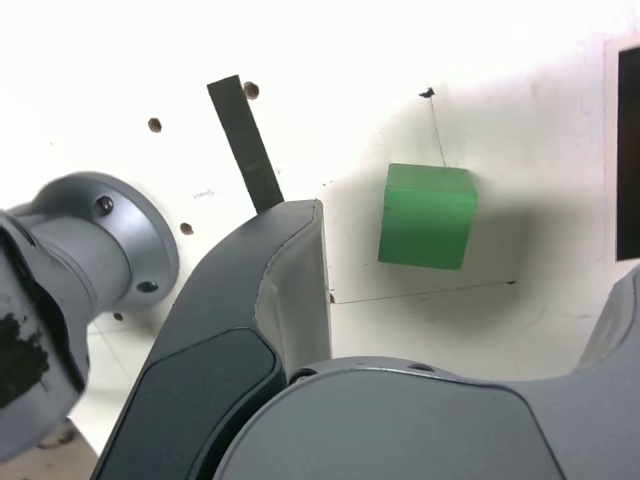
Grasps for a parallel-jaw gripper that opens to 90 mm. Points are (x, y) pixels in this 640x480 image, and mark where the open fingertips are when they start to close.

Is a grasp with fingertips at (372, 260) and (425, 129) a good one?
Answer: Yes

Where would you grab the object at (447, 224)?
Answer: [[365, 200], [484, 211]]

